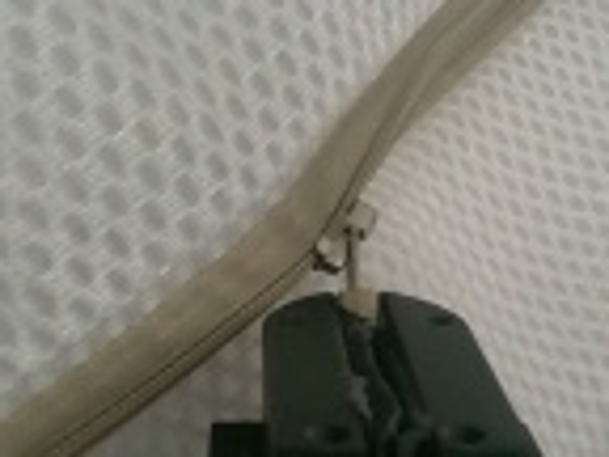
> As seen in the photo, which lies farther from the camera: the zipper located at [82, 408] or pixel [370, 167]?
Pixel [370, 167]
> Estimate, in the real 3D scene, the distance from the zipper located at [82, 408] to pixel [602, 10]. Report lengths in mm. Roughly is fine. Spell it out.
One hundred twenty-six millimetres
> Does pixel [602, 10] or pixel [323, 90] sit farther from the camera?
Pixel [602, 10]
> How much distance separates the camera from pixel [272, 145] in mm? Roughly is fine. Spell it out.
One hundred twenty-four millimetres
